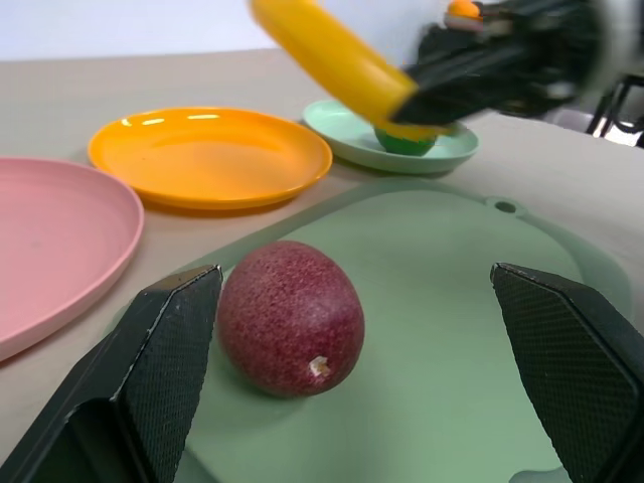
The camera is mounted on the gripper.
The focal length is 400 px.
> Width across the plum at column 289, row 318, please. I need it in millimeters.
61
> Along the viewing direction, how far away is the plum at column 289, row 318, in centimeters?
14.0
